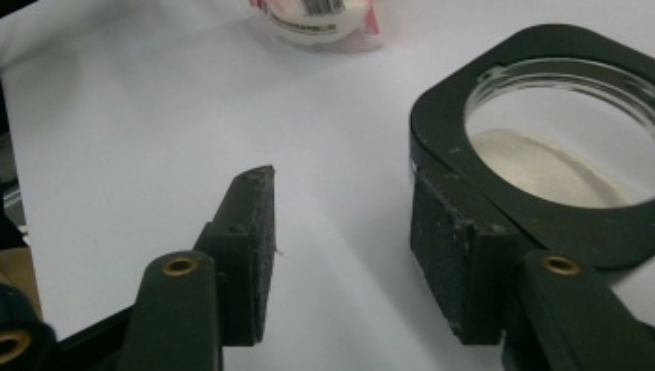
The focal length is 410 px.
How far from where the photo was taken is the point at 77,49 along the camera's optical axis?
0.33 meters

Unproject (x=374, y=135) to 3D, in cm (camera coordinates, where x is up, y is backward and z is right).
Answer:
(2.9, -23.2, 2.6)

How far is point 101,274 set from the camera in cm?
21.2

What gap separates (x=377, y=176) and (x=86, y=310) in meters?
0.17

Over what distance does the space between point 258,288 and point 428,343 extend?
11.2cm

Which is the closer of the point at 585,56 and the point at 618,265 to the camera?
the point at 618,265

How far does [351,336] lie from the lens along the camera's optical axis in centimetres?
17.4

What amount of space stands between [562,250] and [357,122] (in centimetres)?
15.7

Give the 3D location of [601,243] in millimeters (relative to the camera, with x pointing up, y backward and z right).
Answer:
(-13, -95, 63)

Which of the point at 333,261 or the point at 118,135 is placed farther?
the point at 118,135

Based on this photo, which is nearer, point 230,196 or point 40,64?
point 230,196

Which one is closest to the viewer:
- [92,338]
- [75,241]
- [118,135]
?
[92,338]

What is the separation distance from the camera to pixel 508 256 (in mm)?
72

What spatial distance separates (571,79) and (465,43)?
138 mm

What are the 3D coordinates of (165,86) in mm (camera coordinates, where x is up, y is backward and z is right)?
(71, -287, -117)

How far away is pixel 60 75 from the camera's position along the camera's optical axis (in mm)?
319

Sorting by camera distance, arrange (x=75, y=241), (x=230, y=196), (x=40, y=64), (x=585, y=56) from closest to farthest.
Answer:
1. (x=230, y=196)
2. (x=585, y=56)
3. (x=75, y=241)
4. (x=40, y=64)

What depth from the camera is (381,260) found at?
19.0 centimetres

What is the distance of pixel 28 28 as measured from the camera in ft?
1.20

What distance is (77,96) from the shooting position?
30.0 centimetres

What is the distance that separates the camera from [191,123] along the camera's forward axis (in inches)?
10.31

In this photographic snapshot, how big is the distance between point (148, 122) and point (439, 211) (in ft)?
0.79

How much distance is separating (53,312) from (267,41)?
21.7cm
